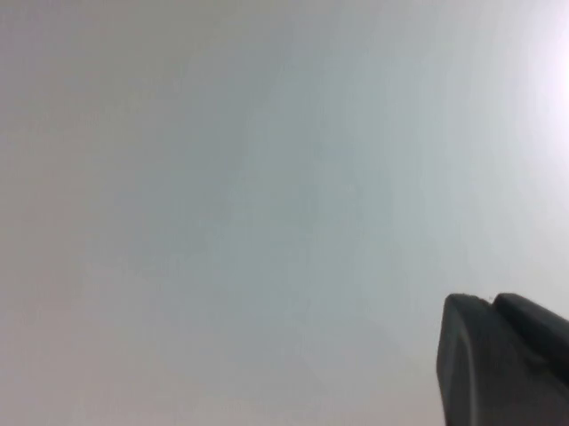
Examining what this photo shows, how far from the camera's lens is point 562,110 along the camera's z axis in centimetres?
46.6

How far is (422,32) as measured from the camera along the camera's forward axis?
45.2 cm

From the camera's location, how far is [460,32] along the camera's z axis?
1.494 ft

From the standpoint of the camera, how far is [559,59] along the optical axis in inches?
18.21
